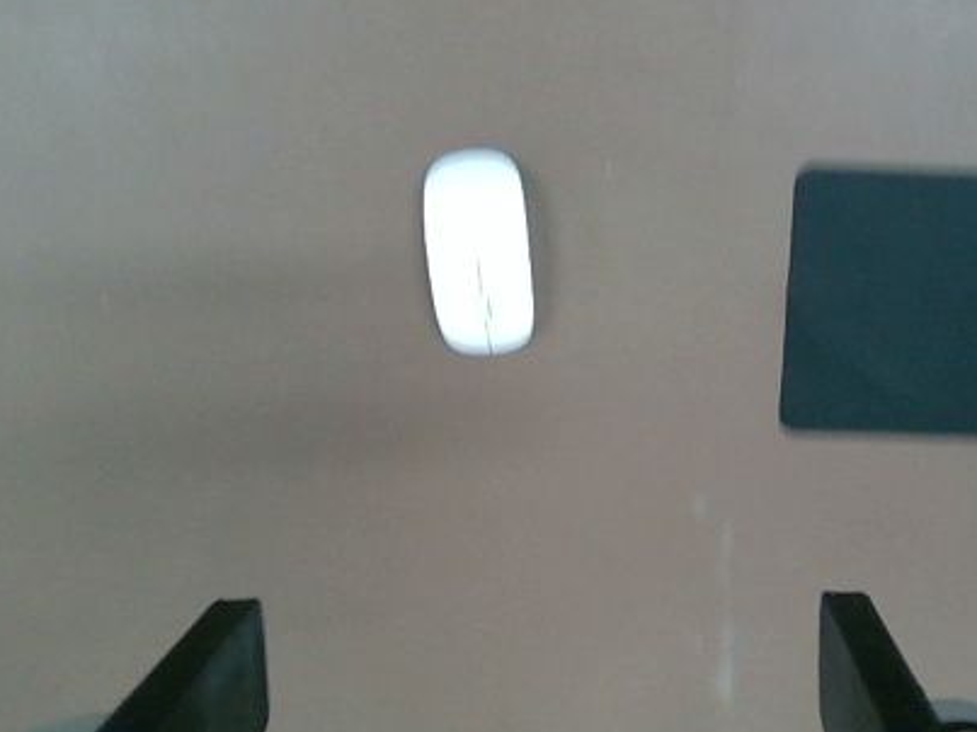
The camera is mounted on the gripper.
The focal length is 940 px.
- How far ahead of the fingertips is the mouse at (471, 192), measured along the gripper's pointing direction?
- approx. 38.1 cm
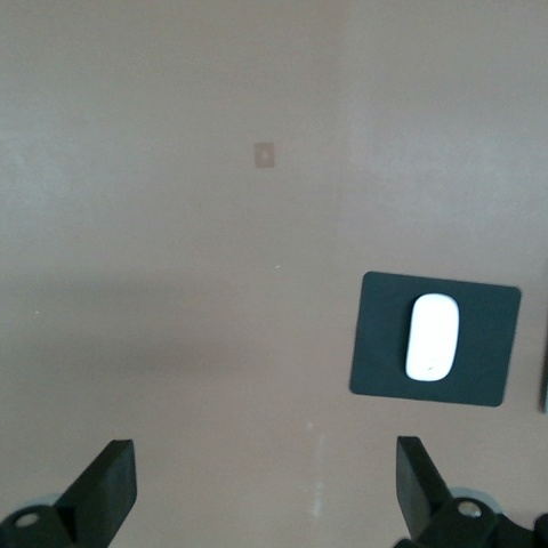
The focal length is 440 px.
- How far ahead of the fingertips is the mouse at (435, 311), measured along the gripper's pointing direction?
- approx. 38.7 cm
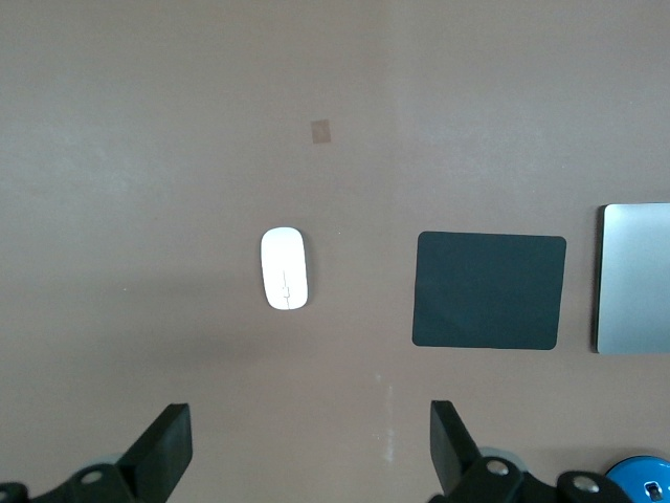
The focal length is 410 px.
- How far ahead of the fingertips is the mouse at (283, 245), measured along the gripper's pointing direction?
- approx. 39.1 cm
